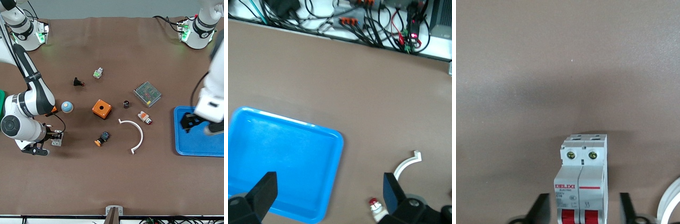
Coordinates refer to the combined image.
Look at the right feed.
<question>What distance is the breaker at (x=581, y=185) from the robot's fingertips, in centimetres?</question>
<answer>Close to 2.5 cm.</answer>
